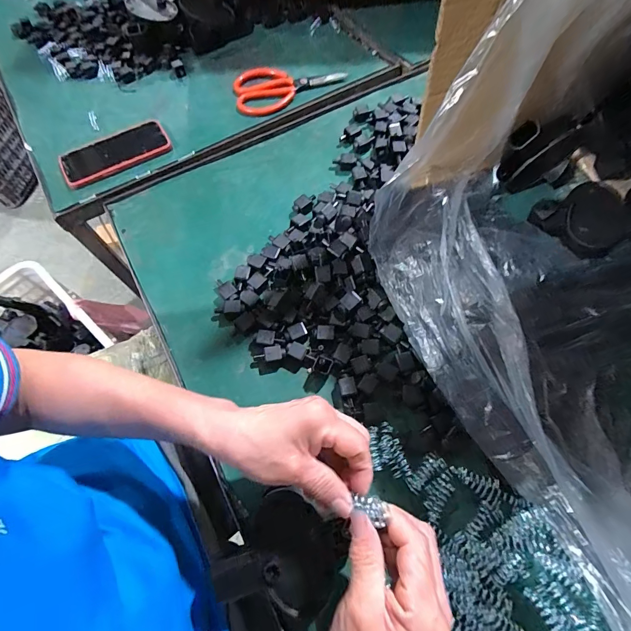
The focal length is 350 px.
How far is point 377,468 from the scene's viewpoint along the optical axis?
0.356 m

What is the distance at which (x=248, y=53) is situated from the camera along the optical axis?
0.610m

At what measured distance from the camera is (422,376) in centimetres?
38.0

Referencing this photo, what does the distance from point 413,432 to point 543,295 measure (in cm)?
20.9

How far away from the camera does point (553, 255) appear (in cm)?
41.3

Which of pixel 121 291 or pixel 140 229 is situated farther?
pixel 121 291

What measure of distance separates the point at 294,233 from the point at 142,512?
0.350 metres

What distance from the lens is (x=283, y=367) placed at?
40.9 cm

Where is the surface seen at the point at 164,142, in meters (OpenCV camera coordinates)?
(-0.223, -0.256, 0.524)

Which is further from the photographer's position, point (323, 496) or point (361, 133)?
point (361, 133)

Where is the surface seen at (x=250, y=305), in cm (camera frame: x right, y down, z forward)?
(-7.8, -1.2, 42.4)

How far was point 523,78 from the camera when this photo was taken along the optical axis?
1.083ft

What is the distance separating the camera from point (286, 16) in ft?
2.093

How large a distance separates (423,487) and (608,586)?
157 millimetres

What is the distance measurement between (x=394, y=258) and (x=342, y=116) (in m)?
0.275

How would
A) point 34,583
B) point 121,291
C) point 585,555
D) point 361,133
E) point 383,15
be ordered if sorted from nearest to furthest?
point 34,583 < point 585,555 < point 361,133 < point 383,15 < point 121,291

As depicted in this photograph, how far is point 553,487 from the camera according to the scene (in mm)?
319

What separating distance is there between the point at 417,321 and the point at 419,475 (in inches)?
6.17

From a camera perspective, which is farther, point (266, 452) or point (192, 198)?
point (192, 198)

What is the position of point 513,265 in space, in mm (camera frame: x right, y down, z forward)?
(216, -55, 388)

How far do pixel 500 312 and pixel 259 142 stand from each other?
41.7cm

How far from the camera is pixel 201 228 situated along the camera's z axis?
0.486m

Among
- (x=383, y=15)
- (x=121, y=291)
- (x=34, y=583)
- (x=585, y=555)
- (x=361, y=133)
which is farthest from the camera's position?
(x=121, y=291)
